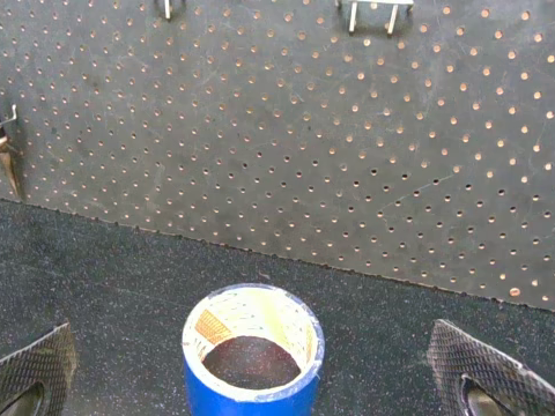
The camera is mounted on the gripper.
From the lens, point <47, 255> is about 0.354 m away.
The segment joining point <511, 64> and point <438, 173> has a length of 0.092 m.
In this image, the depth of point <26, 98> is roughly 0.377 m.
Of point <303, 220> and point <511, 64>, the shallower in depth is point <511, 64>.
